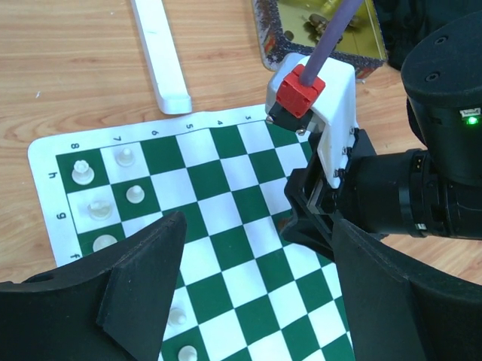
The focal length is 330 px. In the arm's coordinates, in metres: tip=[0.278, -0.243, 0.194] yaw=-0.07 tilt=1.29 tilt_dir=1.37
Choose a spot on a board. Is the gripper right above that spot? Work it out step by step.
Board: at (259, 296)
Spot straight below the gripper: (182, 270)
Offset right in the picture ≈ 0.080 m
Offset up in the picture ≈ -0.020 m
Picture right, in the arm's axes = (cos(yaw), sin(yaw)) = (cos(-0.07), sin(-0.07)) = (0.998, -0.070)
Picture up, in the arm's axes = (-sin(yaw), cos(yaw)) = (0.070, 0.998)
Move = offset right · picture right + offset up · picture up = 0.080 · (0.998, -0.070) + (-0.020) · (0.070, 0.998) = (0.078, -0.026) m
New position = tip + move = (0.278, -0.243) + (0.078, -0.026) = (0.356, -0.269) m
Distance to move = √(0.078² + (-0.026)²) = 0.082 m
Lined up (within 0.02 m)? 0.082 ≥ 0.02, so no
